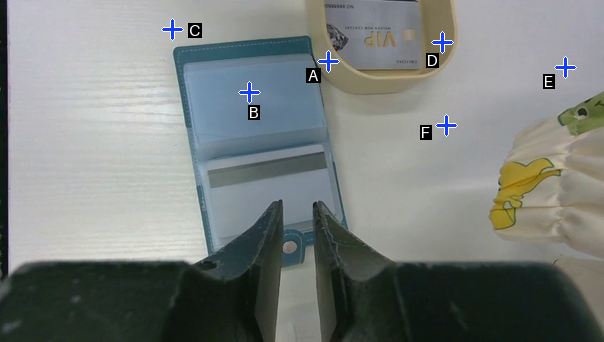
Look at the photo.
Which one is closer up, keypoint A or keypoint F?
keypoint A
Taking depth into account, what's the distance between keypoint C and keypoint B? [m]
~0.076 meters
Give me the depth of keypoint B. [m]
~0.222 meters
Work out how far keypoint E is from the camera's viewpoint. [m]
~0.291 meters
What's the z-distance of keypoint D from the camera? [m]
~0.235 meters
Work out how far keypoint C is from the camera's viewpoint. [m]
~0.226 meters
